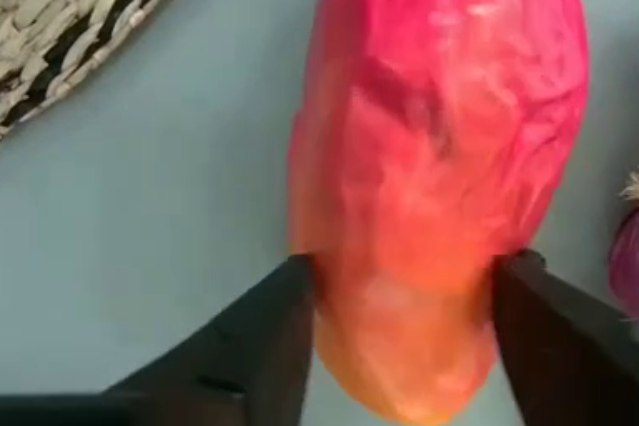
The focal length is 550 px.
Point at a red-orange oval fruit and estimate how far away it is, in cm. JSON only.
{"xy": [426, 130], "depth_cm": 9.0}
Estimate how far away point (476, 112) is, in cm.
9.0
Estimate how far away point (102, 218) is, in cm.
14.4
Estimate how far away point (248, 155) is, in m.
0.144
